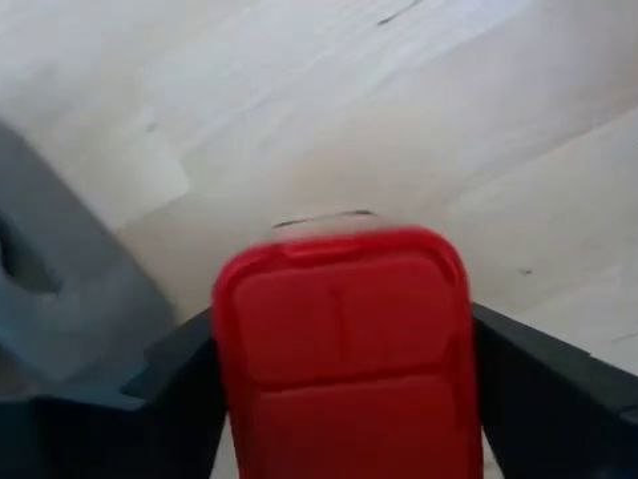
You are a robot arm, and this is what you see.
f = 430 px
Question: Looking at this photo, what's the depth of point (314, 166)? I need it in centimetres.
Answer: 15.8

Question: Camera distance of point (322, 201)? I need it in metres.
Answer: 0.159

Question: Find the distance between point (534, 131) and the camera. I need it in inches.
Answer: 6.2

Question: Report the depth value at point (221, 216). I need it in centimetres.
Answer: 15.9

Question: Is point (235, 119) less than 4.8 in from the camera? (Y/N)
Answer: N.

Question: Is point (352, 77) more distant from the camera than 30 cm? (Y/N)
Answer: N.

